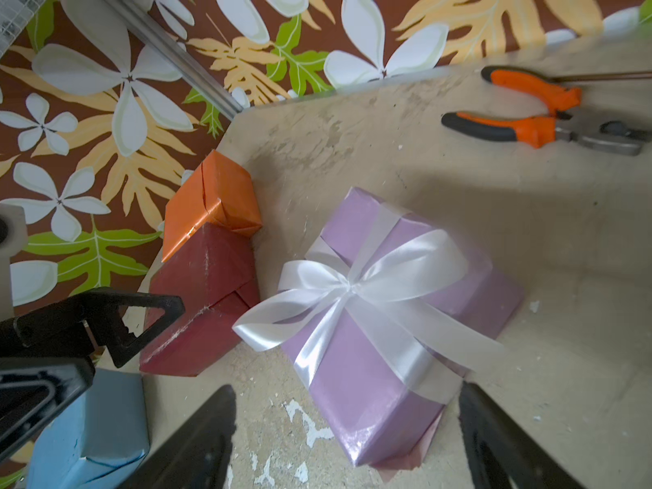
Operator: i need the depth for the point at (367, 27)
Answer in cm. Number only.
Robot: 37.0
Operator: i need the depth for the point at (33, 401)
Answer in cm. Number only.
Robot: 14.4
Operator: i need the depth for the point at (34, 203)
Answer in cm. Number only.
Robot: 55.4
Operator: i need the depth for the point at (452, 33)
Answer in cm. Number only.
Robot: 31.9
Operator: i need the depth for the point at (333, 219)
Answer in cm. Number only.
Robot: 22.5
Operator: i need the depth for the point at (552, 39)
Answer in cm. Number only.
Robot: 27.1
